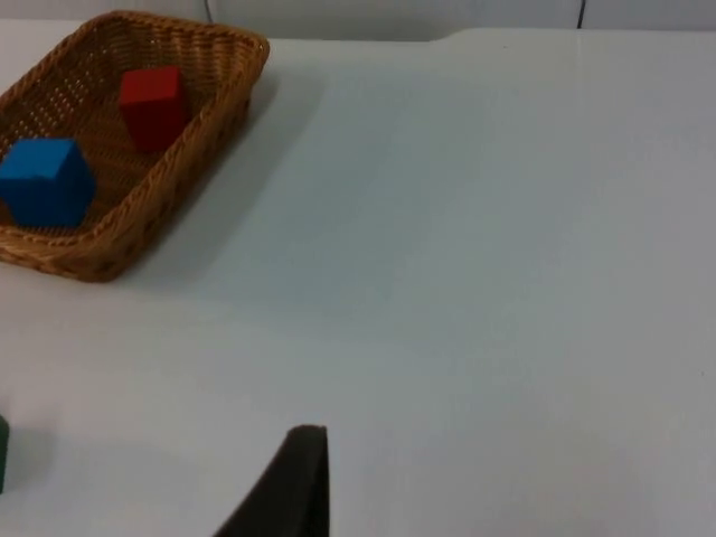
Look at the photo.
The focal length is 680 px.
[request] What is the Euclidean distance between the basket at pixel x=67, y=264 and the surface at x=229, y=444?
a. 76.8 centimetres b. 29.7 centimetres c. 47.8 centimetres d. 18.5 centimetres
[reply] d
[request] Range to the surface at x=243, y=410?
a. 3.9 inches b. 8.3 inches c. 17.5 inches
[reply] c
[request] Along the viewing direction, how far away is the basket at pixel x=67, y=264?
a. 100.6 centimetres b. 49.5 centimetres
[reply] b
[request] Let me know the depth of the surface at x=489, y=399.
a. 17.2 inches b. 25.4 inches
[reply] a
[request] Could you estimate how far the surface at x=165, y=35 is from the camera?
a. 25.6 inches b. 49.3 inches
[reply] a
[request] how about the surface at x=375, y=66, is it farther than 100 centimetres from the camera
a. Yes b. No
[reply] b
